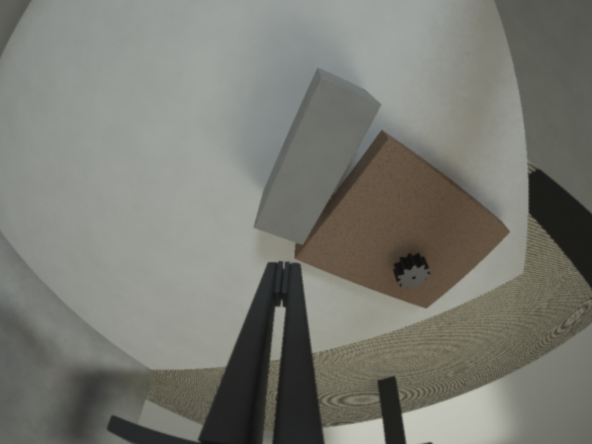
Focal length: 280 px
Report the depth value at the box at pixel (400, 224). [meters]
0.315
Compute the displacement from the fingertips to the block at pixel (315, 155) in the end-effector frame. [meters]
0.016 to the right, 0.012 up, 0.119 forward
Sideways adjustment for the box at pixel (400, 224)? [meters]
0.120 to the right
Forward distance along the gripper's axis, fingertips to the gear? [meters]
0.144
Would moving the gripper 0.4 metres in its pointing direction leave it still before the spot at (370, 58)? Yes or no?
No.
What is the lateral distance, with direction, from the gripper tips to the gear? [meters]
0.142 to the right
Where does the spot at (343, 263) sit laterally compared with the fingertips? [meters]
0.057 to the right
